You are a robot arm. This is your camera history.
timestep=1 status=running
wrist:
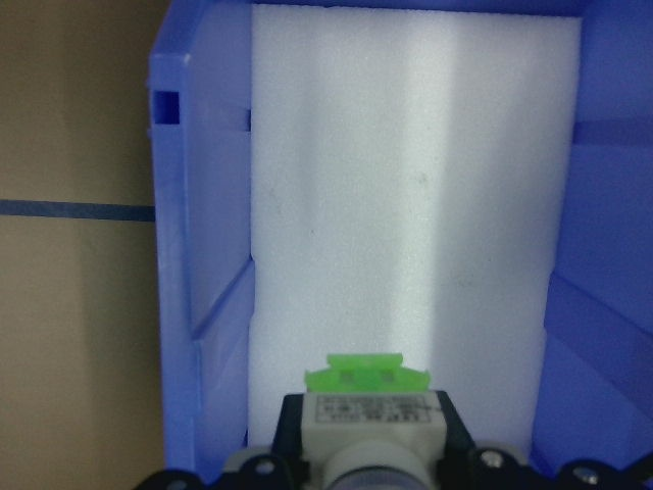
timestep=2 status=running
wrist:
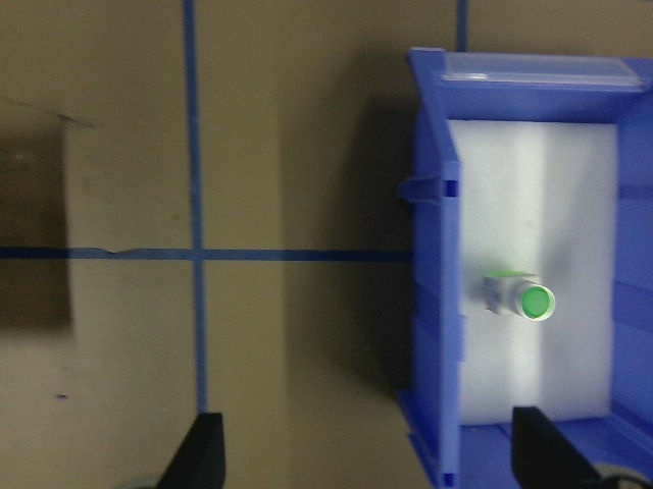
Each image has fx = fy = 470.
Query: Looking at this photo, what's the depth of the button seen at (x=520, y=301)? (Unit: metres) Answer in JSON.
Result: {"answer_m": 0.391}
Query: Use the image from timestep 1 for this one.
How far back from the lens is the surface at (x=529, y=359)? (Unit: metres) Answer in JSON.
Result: {"answer_m": 0.314}
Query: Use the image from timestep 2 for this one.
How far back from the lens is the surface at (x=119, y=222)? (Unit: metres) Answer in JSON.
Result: {"answer_m": 0.410}
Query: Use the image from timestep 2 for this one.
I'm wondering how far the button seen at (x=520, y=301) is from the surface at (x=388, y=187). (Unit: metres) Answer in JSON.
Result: {"answer_m": 0.148}
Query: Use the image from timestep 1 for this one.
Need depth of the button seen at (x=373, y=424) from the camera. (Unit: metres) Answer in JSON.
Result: {"answer_m": 0.132}
